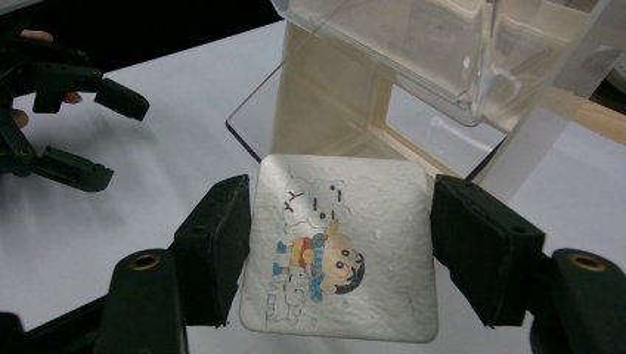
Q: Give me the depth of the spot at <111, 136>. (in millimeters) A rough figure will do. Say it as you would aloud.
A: three hundred five millimetres
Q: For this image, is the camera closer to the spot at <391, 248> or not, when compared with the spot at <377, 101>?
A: yes
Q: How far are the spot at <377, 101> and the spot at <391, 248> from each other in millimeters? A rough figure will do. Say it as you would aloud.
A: two hundred sixteen millimetres
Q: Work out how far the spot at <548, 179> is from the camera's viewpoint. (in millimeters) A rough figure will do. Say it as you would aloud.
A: two hundred seventy millimetres
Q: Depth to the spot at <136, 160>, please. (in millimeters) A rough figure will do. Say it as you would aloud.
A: two hundred eighty-four millimetres
